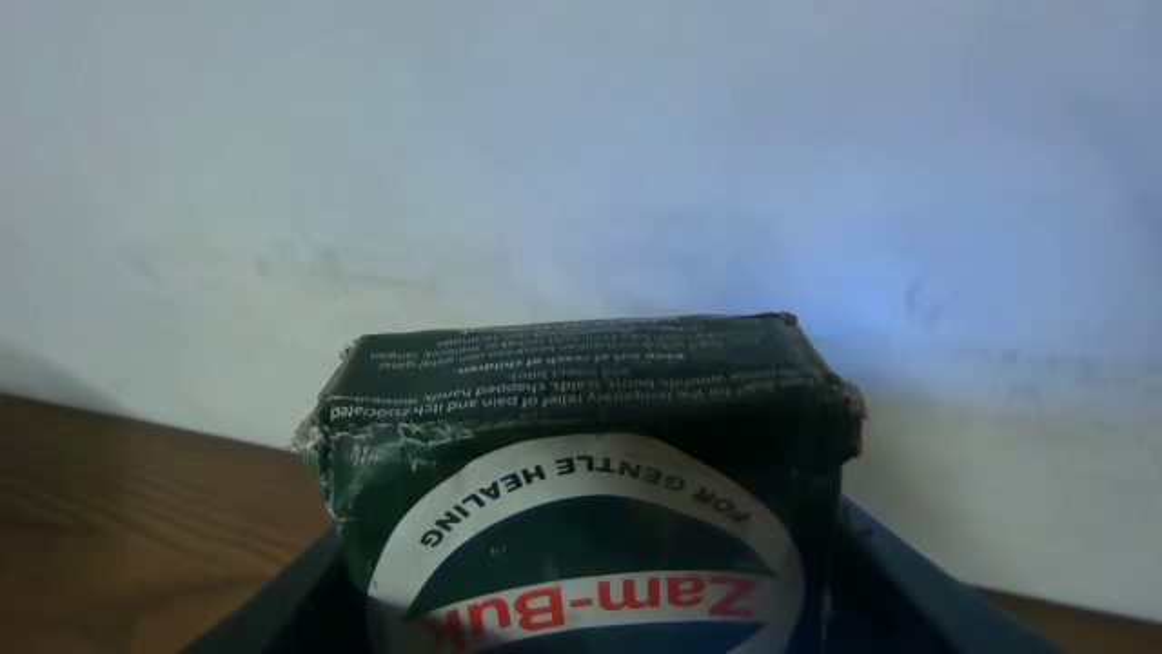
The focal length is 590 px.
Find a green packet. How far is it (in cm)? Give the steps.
Location: (574, 469)
Opposite edges: (323, 489), (840, 481)
Apparent size = √((840 - 323)² + (489 - 481)²) = 517 px
True size ≈ 5.9 cm
Distance = focal length · true size / apparent size = 590 · 5.9 / 517 = 6.7 cm
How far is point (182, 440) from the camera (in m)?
0.357
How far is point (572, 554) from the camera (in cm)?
6.6
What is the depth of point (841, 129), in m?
0.153
